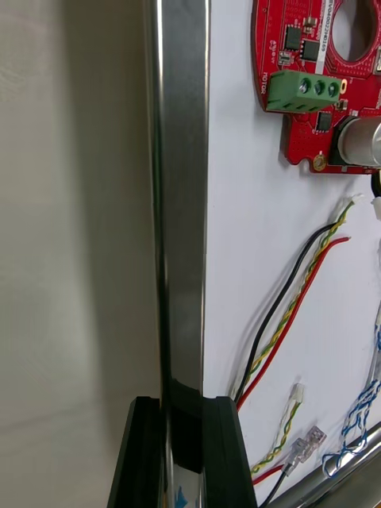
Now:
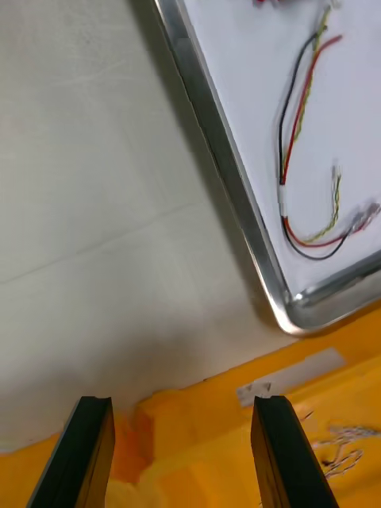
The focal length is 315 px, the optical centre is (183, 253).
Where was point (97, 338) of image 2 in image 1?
out of view
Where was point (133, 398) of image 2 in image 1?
out of view
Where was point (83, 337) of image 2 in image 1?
out of view
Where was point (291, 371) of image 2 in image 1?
out of view
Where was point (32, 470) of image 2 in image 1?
out of view
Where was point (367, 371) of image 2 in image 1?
out of view
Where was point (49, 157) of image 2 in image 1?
[73, 286]
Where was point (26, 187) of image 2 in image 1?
[19, 321]
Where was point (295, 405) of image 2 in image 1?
out of view
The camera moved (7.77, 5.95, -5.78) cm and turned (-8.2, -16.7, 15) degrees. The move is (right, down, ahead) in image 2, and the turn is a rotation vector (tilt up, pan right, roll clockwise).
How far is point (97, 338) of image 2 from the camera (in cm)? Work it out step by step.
Same point in image 1: out of view, so can't triangulate
Estimated depth ≈ 24.4 cm
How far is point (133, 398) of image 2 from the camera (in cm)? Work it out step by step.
Same point in image 1: out of view, so can't triangulate
Estimated depth ≈ 27.8 cm
